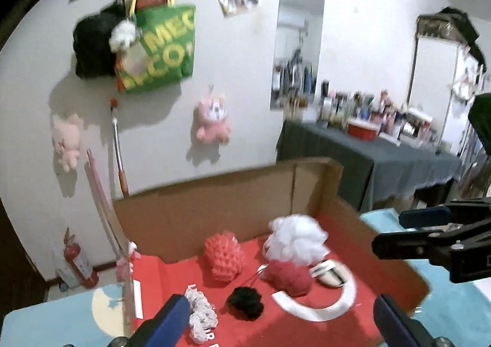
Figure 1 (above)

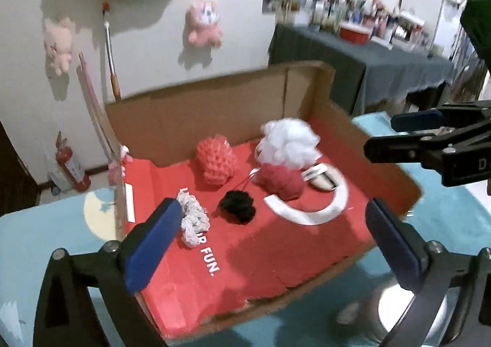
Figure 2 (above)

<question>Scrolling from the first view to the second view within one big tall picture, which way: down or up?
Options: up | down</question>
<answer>down</answer>
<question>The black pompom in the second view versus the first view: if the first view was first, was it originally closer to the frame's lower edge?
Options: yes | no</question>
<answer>yes</answer>
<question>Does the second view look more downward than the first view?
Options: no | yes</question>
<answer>yes</answer>
